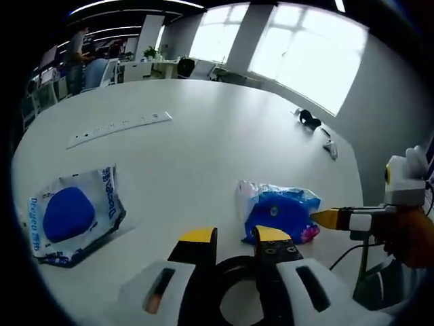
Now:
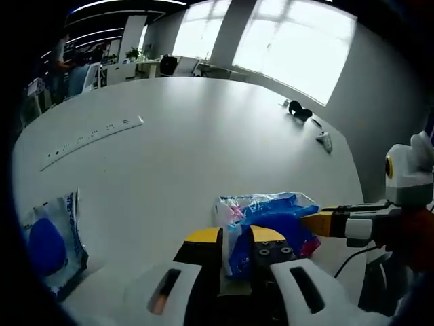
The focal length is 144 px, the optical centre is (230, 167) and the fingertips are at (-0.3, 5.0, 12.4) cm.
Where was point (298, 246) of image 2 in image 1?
[300, 230]
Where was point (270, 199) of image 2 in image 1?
[282, 190]
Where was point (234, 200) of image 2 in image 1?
[254, 185]
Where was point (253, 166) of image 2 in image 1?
[266, 164]
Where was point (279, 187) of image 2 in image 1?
[289, 183]
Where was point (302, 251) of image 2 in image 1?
[303, 235]
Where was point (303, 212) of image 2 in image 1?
[308, 203]
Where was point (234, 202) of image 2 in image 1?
[253, 186]
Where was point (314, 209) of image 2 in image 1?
[317, 201]
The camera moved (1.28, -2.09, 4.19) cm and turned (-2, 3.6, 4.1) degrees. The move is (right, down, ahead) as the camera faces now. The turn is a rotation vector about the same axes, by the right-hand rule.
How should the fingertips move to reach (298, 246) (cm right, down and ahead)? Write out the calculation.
In image 1: (300, 230)
Lens distortion: too large to triangulate
Depth by eye ≈ 14.9 cm
Right of the camera ≈ 8.7 cm
Down from the camera ≈ 10.1 cm
From the fingertips = (right, down, depth) - fingertips = (8.7, 10.1, 14.9) - (-0.3, 5.0, 12.4) = (9.0, 5.1, 2.5) cm
Between the fingers? no
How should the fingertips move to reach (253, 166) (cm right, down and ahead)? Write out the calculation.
In image 1: (266, 164)
Lens distortion: small
With the camera's turn undone = (266, 164) rotated by (2, -3.6, -4.1) degrees = (256, 157)
Shift in y = 157 - 166 = -9 px, too small to triangulate
Depth by eye ≈ 27.0 cm
Right of the camera = (x - centre x) × depth / focal length = (253 - 230) × 27.0 / 144 = 4.3 cm
Down from the camera = (y - centre y) × depth / focal length = (166 - 167) × 27.0 / 144 = -0.2 cm
From the fingertips = (right, down, depth) - fingertips = (4.3, -0.2, 27.0) - (-0.3, 5.0, 12.4) = (4.6, -5.2, 14.6) cm
Between the fingers? no
